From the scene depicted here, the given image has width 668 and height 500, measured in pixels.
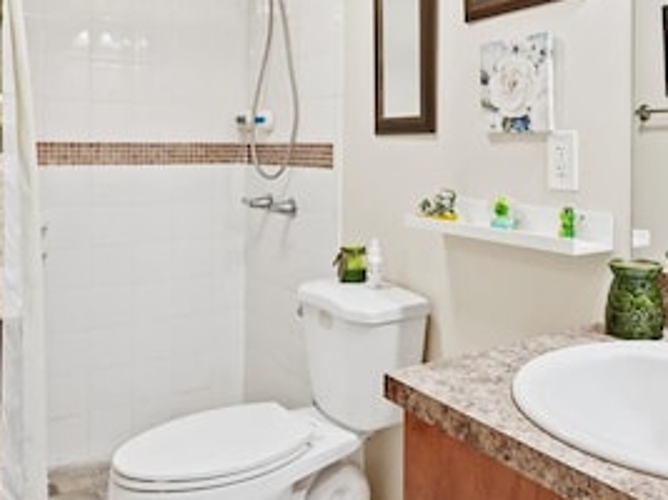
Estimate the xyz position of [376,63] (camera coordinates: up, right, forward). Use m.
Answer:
(0.57, 0.14, 2.03)

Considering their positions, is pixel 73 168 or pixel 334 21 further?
pixel 73 168

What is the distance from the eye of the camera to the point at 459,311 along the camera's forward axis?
70.8 inches

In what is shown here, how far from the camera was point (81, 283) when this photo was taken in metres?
2.69

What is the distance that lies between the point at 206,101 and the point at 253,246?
0.63 meters

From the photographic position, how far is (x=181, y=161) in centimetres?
282

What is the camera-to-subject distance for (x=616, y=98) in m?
1.32

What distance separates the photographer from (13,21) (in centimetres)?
172

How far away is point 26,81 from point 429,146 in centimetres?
104

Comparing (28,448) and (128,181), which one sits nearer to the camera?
(28,448)

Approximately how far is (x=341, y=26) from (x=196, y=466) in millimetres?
1369

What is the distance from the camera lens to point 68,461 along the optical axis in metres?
2.71

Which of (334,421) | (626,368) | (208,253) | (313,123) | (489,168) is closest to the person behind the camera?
(626,368)

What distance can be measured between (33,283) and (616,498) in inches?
60.1

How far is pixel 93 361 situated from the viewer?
2733 mm

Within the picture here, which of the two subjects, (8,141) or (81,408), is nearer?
(8,141)

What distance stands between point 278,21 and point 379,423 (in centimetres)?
153

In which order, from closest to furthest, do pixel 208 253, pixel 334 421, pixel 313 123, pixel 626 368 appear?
pixel 626 368 < pixel 334 421 < pixel 313 123 < pixel 208 253

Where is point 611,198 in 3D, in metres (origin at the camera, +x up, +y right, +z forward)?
(0.11, 0.58, 1.35)

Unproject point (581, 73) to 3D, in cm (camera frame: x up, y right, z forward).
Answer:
(38, 54, 139)

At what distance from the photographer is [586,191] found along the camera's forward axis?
4.60 feet

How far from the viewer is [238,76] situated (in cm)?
286

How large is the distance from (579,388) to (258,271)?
1.90 m
